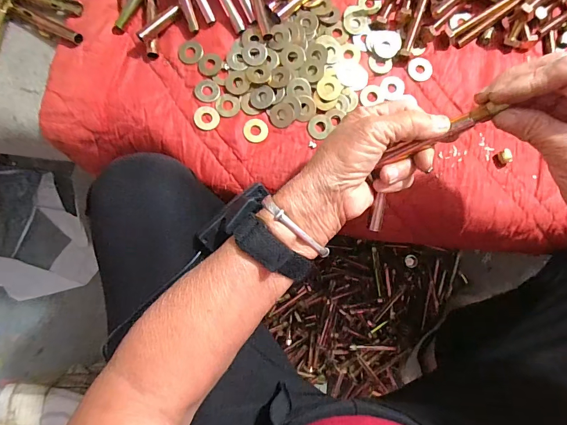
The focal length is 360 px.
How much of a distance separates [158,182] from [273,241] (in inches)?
4.59

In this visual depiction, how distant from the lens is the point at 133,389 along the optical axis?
0.244 metres

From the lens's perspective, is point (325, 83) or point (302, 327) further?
point (302, 327)

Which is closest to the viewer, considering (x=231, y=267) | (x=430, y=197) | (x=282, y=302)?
(x=231, y=267)

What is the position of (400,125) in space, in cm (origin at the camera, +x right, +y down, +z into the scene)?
(8.3, -6.1, 24.9)

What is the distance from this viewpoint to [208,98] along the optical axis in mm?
366

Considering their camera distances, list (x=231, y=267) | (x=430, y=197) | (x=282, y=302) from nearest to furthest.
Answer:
(x=231, y=267) → (x=430, y=197) → (x=282, y=302)

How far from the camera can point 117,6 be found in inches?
15.28

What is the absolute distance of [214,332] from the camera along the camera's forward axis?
0.258 meters

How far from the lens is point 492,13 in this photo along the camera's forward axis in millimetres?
355

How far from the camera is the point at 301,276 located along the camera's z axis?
69.2cm

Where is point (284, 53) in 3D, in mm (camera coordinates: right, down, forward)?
(1, -162, 364)

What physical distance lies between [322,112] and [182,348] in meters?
0.250

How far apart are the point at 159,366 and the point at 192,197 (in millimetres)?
137

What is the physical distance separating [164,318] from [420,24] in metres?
0.365

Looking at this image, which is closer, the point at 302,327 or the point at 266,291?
the point at 266,291

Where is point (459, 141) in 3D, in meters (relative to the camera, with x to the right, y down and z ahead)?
(0.179, -0.072, 0.355)

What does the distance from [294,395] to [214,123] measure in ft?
0.950

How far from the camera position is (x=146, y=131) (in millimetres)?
359

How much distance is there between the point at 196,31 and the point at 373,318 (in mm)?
557

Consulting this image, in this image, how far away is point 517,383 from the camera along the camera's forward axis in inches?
14.23

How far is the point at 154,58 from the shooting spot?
1.247ft
